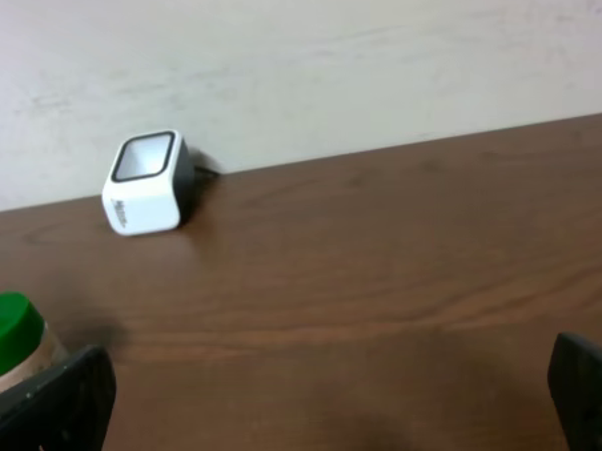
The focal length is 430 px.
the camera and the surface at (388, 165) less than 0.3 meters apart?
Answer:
No.
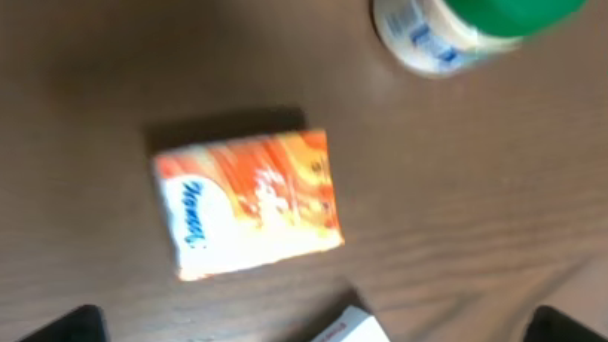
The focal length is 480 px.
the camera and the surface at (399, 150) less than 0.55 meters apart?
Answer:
Yes.
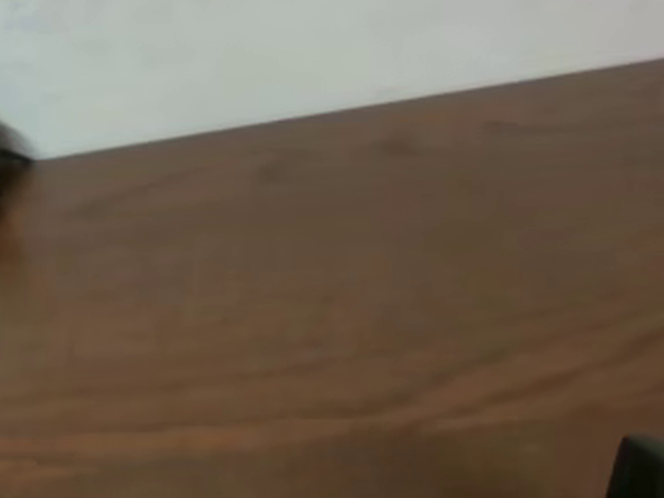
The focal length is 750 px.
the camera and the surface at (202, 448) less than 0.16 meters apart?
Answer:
No.
